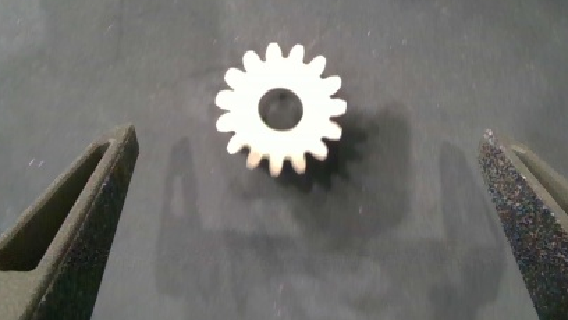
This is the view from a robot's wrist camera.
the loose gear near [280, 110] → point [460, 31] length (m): 0.074
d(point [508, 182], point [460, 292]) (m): 0.077
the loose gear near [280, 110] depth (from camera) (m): 0.154
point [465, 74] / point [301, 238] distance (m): 0.086
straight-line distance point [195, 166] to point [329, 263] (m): 0.062
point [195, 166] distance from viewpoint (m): 0.170
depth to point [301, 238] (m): 0.171
